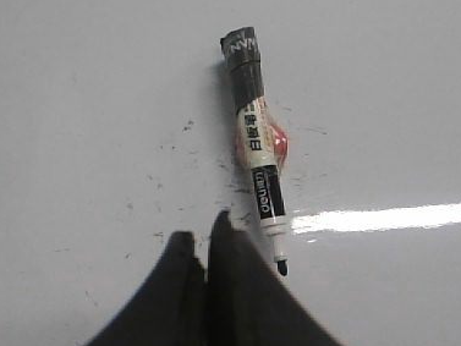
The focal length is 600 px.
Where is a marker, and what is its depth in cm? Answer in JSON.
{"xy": [262, 138], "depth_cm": 32.5}
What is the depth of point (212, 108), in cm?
35.8
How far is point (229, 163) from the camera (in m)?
0.351
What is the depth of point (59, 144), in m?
0.359
